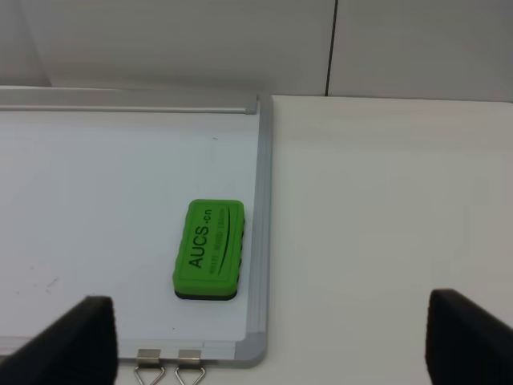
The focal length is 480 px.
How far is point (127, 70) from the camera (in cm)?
67.7
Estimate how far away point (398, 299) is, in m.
0.435
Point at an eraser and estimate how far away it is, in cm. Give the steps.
Location: (209, 249)
Edge pixels: (180, 246), (241, 252)
Apparent size = √((241 - 180)² + (252 - 246)²) = 61 px
Physical size ≈ 5.8 cm
Depth = focal length · physical size / apparent size = 480 · 5.8 / 61 = 45.6 cm
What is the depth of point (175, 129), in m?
0.620
